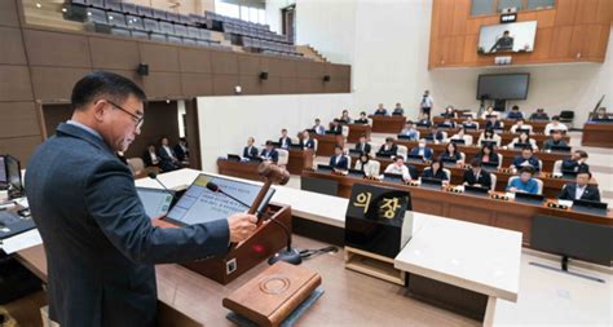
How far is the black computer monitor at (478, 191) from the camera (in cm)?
480.7
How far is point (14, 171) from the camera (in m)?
2.844
